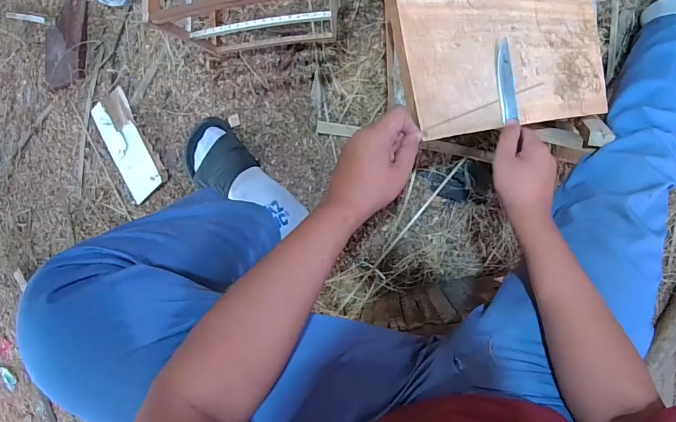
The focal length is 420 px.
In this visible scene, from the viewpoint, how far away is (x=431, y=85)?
1.528 ft

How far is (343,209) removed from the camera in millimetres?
415

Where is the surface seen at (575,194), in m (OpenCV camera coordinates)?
(0.306, -0.027, 0.481)

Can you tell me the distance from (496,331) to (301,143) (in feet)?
1.54

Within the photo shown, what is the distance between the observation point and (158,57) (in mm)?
717

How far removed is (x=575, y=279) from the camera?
370mm

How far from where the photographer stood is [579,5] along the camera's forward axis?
1.507ft

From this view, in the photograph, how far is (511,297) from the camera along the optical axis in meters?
0.43

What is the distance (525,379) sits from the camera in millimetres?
366

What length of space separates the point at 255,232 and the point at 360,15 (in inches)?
16.81

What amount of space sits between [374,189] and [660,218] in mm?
372

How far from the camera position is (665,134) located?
45.3 cm

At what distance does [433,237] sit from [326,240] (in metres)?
0.39

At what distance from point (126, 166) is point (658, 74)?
38.08 inches

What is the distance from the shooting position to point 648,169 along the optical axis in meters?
0.43

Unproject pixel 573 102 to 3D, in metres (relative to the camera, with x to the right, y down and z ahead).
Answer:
(0.307, -0.155, 0.483)

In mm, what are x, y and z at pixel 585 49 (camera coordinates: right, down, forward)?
(322, -236, 470)
